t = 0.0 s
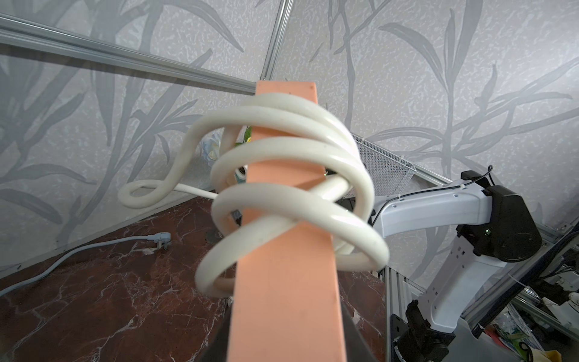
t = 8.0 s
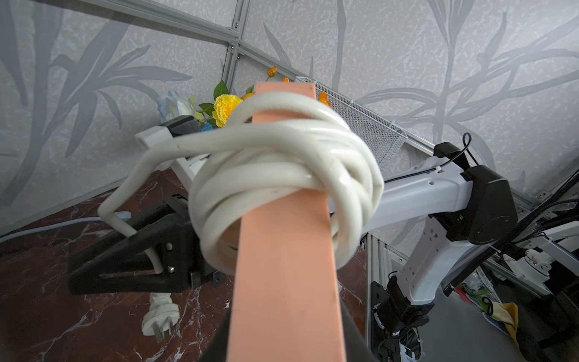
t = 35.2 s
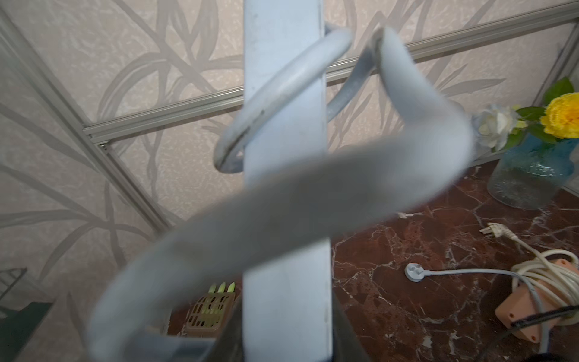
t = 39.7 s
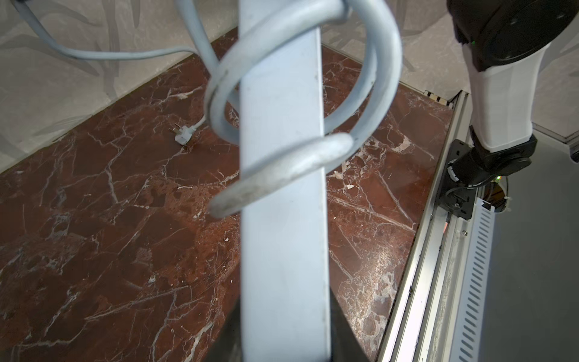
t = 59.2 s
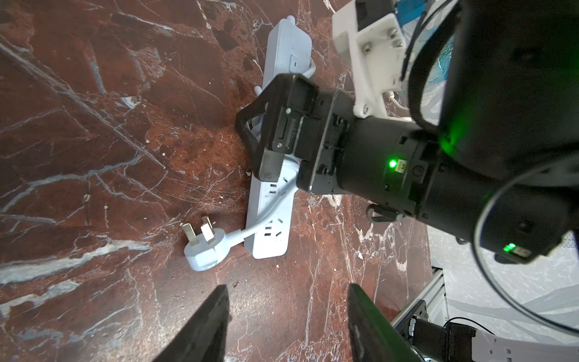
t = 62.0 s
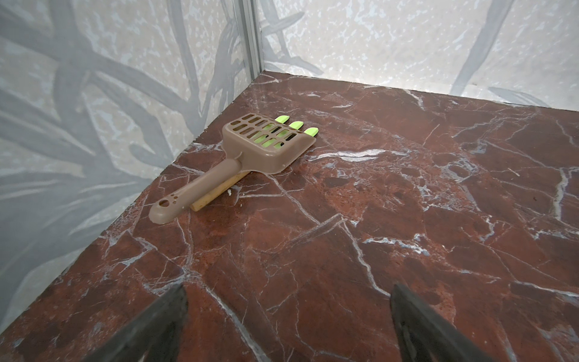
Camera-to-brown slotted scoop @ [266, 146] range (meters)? About 0.213m.
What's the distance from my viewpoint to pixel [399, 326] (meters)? About 0.087m.
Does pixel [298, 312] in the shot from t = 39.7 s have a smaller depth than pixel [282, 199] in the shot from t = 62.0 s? Yep.
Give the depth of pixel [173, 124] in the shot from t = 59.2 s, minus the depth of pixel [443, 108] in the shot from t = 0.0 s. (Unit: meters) -0.427m.
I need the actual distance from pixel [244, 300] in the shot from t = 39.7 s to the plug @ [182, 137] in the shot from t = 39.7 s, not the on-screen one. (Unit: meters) About 0.455m.
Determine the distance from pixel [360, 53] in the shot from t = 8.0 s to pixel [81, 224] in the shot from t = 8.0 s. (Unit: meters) About 0.805m.
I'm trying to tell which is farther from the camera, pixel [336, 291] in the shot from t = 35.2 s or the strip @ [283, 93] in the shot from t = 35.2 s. Pixel [336, 291] in the shot from t = 35.2 s.
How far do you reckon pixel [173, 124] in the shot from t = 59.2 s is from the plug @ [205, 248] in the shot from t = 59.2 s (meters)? About 0.114m.
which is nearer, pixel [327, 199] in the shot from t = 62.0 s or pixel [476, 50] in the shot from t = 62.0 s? Pixel [327, 199] in the shot from t = 62.0 s.
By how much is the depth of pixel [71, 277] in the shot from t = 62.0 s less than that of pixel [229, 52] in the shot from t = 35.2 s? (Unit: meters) 0.236m.
